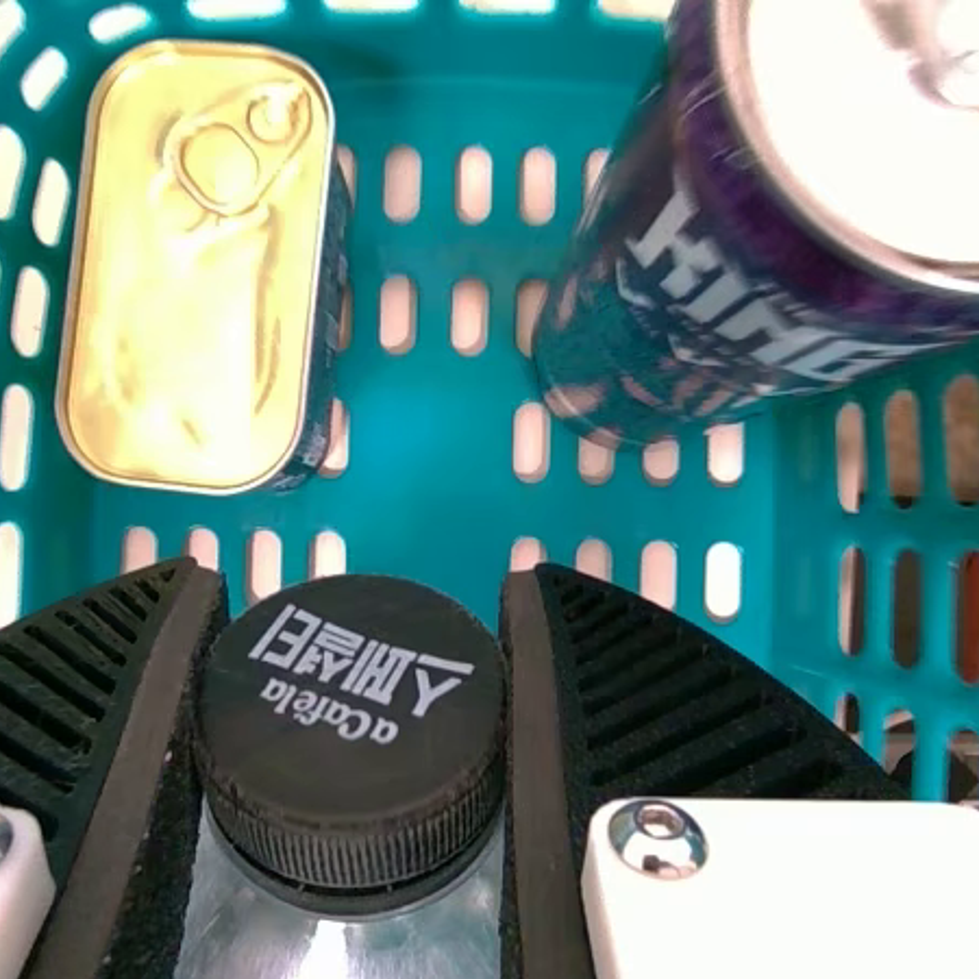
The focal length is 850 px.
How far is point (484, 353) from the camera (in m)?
0.24
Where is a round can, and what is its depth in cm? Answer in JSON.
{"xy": [708, 299], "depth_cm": 10.7}
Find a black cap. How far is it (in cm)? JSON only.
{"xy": [349, 729], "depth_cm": 9.8}
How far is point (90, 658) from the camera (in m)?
0.10
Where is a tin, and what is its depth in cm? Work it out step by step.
Location: (209, 266)
Opposite edges: (184, 491), (231, 45)
Apparent size = sqrt((231 - 184)**2 + (491 - 45)**2) = 448 px
True size ~ 10.4 cm
Depth = focal length * true size / apparent size = 850 * 10.4 / 448 = 19.7 cm
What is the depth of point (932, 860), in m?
0.06
